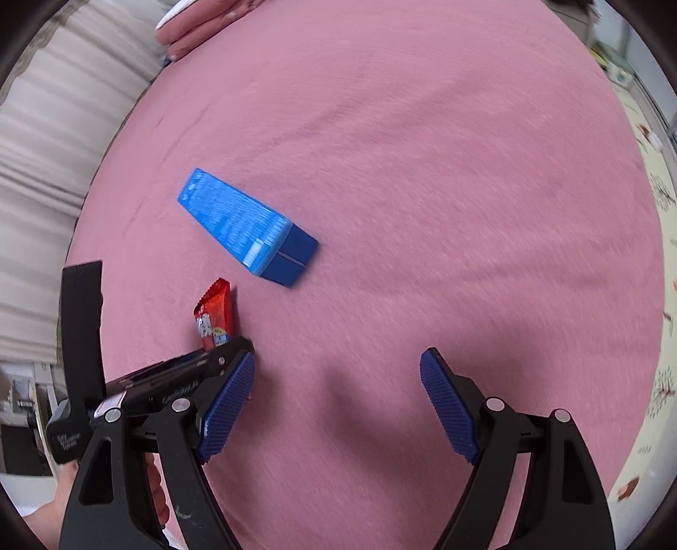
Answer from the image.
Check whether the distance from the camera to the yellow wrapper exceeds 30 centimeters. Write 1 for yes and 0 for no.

Can't see any yellow wrapper

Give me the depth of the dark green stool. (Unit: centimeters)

Dark green stool not visible

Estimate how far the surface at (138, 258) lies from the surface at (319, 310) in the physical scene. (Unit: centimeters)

35.3 centimeters

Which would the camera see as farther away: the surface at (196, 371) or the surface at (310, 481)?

The surface at (310, 481)

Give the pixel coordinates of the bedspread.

(423, 169)

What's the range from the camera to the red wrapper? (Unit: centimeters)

20.4 centimeters

